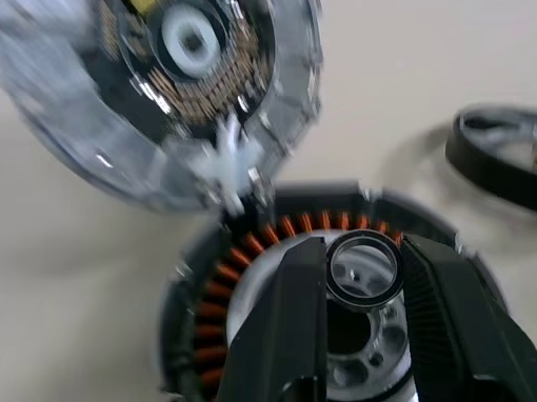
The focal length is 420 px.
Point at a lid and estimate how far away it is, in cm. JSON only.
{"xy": [165, 76], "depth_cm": 11.0}
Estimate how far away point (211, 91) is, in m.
0.119
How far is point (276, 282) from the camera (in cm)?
7.8
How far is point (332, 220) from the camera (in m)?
0.133
